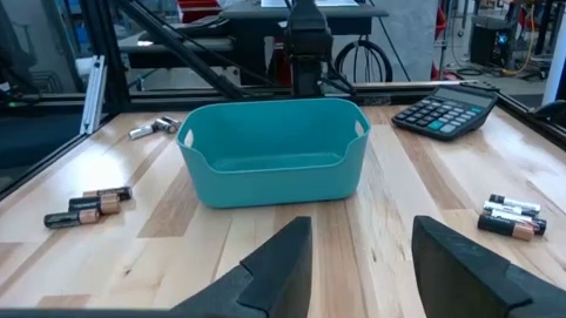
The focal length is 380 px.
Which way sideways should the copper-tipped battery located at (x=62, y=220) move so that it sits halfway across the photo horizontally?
right
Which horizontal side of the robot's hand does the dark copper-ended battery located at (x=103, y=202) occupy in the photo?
left
